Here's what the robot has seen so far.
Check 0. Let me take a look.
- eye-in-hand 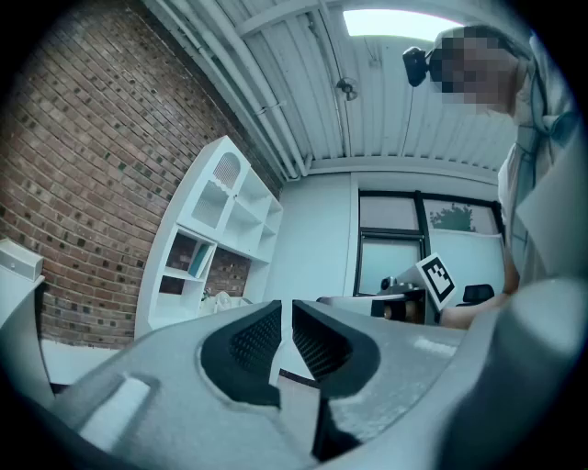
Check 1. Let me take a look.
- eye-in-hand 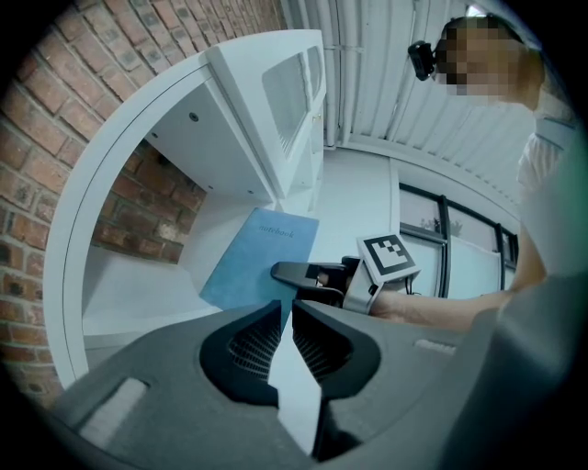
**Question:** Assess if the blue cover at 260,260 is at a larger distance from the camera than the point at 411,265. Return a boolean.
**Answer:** true

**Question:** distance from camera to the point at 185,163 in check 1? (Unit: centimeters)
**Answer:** 23.8 cm

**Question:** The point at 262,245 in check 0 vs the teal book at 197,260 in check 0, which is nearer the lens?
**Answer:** the teal book at 197,260 in check 0

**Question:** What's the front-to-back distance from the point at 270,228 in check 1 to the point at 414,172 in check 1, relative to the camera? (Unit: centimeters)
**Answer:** 114.6 cm

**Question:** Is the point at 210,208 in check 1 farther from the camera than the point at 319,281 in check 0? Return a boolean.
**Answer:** false

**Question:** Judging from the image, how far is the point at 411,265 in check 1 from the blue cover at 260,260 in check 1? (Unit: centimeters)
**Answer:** 21.3 cm

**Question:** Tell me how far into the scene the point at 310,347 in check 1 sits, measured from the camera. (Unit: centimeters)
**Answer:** 8.2 cm

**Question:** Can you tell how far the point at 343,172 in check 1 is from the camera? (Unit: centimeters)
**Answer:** 147.3 cm

